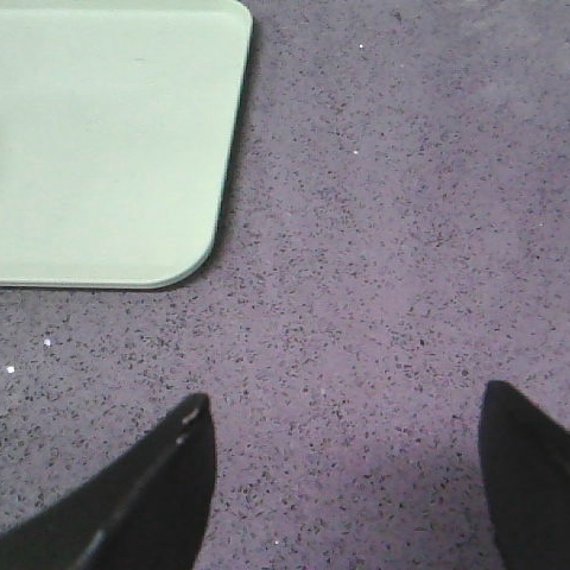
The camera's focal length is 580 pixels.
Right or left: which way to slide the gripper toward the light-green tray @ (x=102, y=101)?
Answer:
left
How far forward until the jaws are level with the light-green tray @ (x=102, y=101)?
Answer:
roughly 32.9 cm
